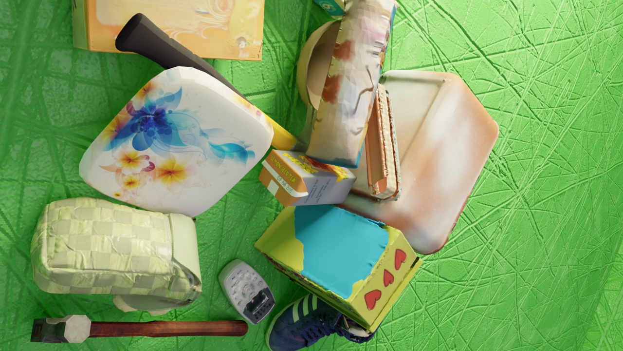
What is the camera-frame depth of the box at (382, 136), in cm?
63.5
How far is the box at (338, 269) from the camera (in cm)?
63.9
